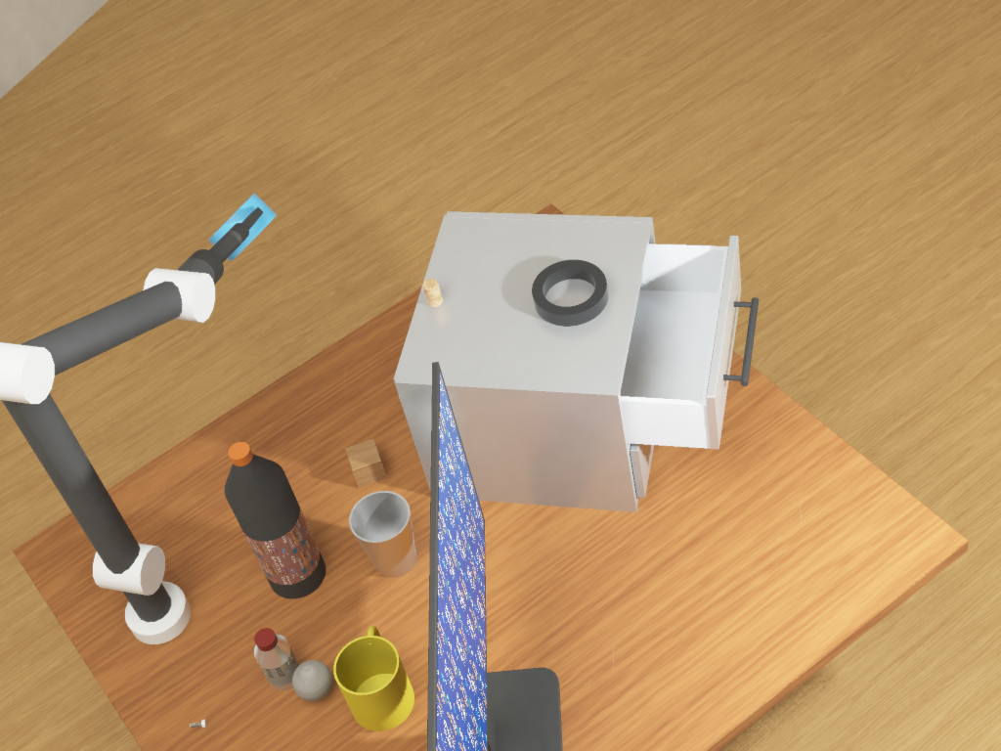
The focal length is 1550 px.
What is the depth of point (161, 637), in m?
2.286
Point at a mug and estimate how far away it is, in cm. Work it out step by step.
Pixel: (370, 674)
Endpoints: (354, 641), (396, 726)
Apparent span = sqrt((396 - 354)^2 + (726 - 641)^2) = 95 px
Actual span ≈ 13.0 cm
Distance from the camera = focal length * actual span / apparent span = 1550 * 13.0 / 95 = 212.1 cm
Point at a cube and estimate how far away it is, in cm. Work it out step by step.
Pixel: (366, 463)
Endpoints: (359, 444), (372, 482)
Apparent span = sqrt((372 - 359)^2 + (482 - 444)^2) = 40 px
Actual span ≈ 6.2 cm
Distance from the camera = focal length * actual span / apparent span = 1550 * 6.2 / 40 = 240.2 cm
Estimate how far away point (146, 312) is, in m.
2.097
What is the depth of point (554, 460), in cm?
225.4
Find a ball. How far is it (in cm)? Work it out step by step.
Pixel: (312, 681)
Endpoints: (312, 660), (312, 700)
Apparent span = 700 - 660 = 40 px
Actual span ≈ 5.5 cm
Distance from the camera = focal length * actual span / apparent span = 1550 * 5.5 / 40 = 213.1 cm
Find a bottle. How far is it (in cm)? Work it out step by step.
Pixel: (274, 523)
Endpoints: (243, 533), (298, 505)
Apparent span = sqrt((298 - 243)^2 + (533 - 505)^2) = 62 px
Actual span ≈ 8.6 cm
Distance from the camera = focal length * actual span / apparent span = 1550 * 8.6 / 62 = 215.0 cm
